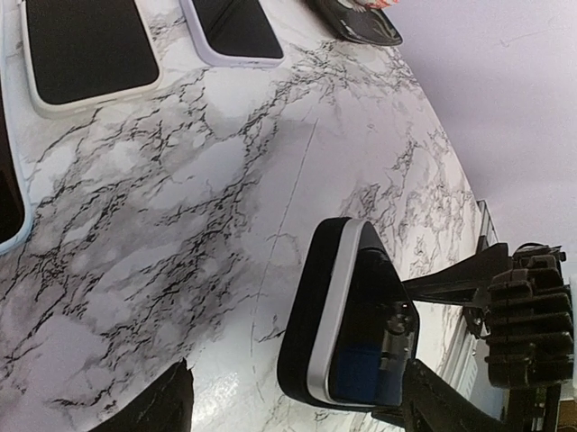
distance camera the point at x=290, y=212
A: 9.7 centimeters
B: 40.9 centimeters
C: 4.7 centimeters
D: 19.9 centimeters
D

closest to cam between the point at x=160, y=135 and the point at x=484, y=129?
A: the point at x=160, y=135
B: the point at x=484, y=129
A

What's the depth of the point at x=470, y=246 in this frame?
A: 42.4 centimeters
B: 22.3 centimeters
A

